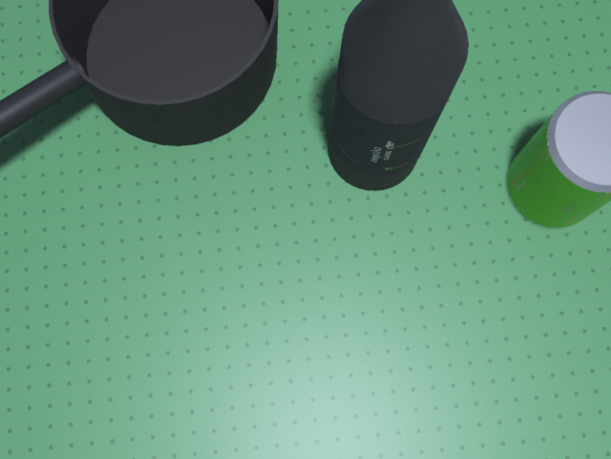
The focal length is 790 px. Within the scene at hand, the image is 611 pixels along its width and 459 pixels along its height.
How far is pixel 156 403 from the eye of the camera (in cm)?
60.6

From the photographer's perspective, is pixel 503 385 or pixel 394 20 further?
pixel 503 385

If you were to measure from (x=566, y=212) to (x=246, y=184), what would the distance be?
9.83 inches

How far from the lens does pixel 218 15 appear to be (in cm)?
67.9

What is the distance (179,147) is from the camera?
654mm

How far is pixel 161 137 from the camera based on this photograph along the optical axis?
24.96 inches

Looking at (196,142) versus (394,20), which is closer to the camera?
(394,20)

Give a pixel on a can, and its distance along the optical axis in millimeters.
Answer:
(581, 159), 543 millimeters

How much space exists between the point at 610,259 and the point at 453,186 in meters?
0.14

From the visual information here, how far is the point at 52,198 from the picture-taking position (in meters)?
0.64

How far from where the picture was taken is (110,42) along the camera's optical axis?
67.1 cm

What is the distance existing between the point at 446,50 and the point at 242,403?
31.1 centimetres

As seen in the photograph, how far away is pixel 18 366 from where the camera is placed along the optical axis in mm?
610

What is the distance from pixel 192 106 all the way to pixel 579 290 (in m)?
0.33

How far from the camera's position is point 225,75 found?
0.67m

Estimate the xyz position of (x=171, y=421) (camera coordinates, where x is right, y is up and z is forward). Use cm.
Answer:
(-10.3, -14.6, 60.3)

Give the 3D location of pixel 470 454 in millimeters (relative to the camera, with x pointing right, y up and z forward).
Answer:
(124, -170, 602)
